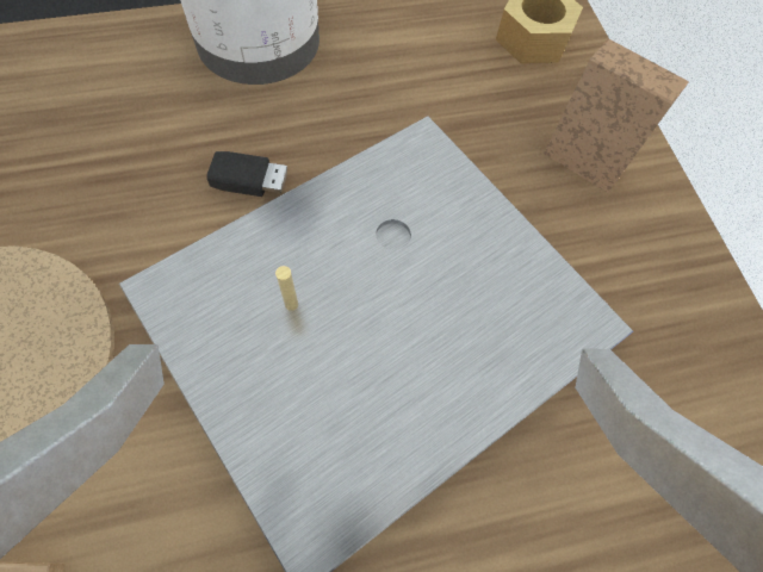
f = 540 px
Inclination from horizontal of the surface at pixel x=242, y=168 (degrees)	0
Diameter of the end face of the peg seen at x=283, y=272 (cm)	0.6
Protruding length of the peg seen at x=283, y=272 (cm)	3.0
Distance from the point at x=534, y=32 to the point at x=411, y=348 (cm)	18.7
